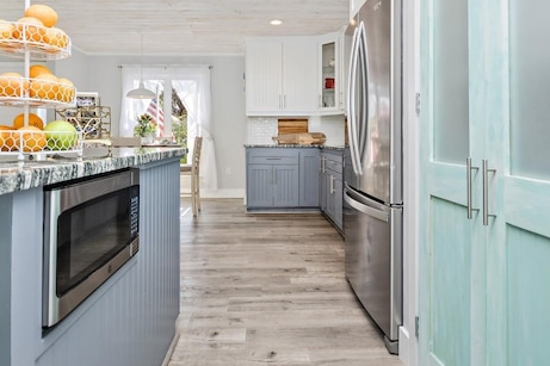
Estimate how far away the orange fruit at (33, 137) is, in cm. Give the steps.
Edge pixels: (18, 139), (46, 139)
Real size ≈ 6.6 cm
Size in pixels = 46 - 18 = 28 px
Focal length ≈ 400 px
Distance from the camera = focal length × real size / size in pixels = 400 × 6.6 / 28 = 94.3 cm
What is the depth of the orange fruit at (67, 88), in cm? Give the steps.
Edge pixels: (64, 77), (67, 102)
Real size ≈ 6.8 cm
Size in pixels = √((67 - 64)² + (102 - 77)²) = 25 px
Distance from the camera = focal length × real size / size in pixels = 400 × 6.8 / 25 = 108.8 cm
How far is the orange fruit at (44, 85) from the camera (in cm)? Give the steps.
Edge pixels: (29, 87), (59, 87)
Real size ≈ 7.6 cm
Size in pixels = 59 - 29 = 30 px
Distance from the camera = focal length × real size / size in pixels = 400 × 7.6 / 30 = 101.3 cm
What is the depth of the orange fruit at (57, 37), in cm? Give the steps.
Edge pixels: (43, 39), (68, 39)
Real size ≈ 6.6 cm
Size in pixels = 68 - 43 = 25 px
Distance from the camera = focal length × real size / size in pixels = 400 × 6.6 / 25 = 105.6 cm
